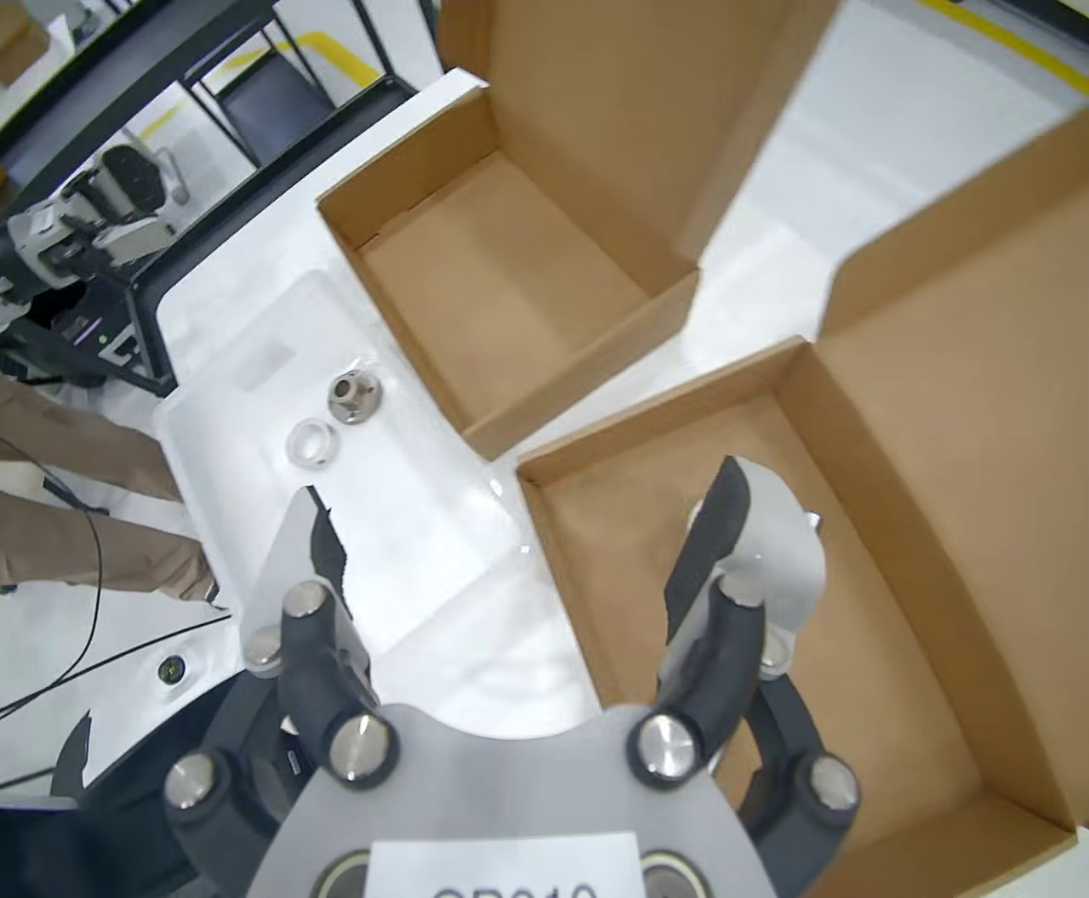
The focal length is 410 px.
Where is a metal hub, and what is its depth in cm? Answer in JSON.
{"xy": [353, 399], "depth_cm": 38.5}
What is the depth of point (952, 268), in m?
0.21
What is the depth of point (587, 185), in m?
0.35
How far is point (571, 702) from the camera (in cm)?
29.1
